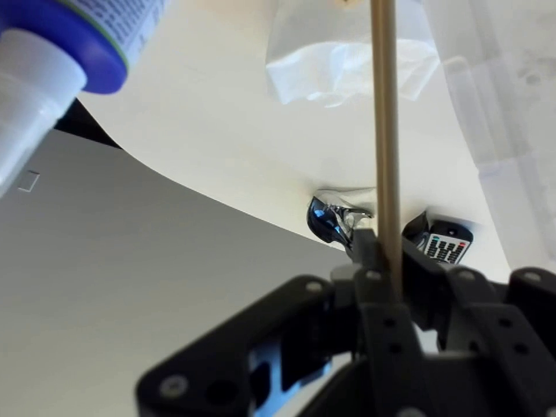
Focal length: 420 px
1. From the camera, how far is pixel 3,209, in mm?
2782 millimeters from the camera.
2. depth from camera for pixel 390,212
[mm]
I'd estimate 143 millimeters.
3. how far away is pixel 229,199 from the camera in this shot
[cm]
I'd say 70.2 centimeters.
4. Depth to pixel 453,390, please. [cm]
Pixel 453,390 sits about 8.4 centimeters away.
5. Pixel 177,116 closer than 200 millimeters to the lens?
No
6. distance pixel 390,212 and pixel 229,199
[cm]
Looks like 57.1 centimeters.
